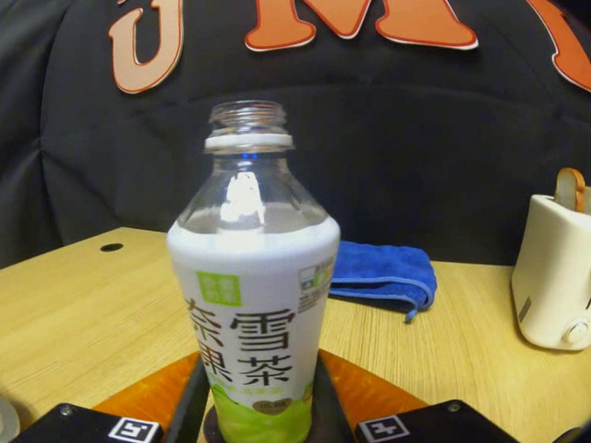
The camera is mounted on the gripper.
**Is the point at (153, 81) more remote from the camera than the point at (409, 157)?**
Yes.

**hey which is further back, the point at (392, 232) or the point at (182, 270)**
For the point at (392, 232) versus the point at (182, 270), the deeper object is the point at (392, 232).

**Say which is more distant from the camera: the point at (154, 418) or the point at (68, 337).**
From the camera's viewpoint, the farther of the point at (154, 418) and the point at (68, 337) is the point at (68, 337).

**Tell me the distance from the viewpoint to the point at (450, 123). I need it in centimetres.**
The distance from the camera to the point at (450, 123) comes out to 31.5 centimeters.

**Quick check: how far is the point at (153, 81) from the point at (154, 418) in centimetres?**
The estimated distance from the point at (154, 418) to the point at (153, 81) is 59.1 centimeters.

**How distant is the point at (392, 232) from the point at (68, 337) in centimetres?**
Measured in 3D, the distance from the point at (68, 337) to the point at (392, 232) is 46.5 centimeters.

